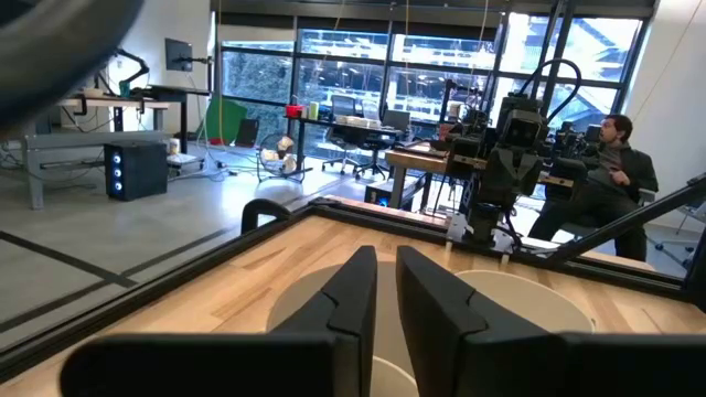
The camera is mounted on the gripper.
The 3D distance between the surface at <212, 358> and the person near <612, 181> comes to 245.5cm.
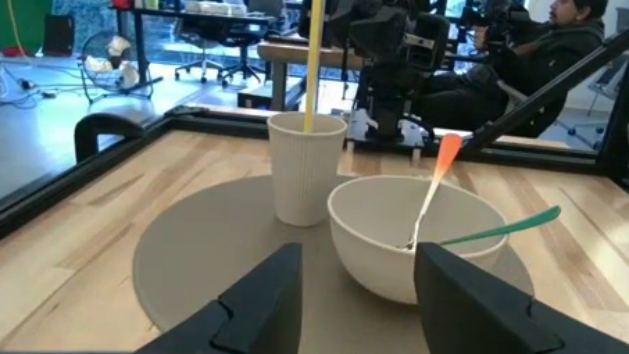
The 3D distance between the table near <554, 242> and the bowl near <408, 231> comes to 18.9cm.
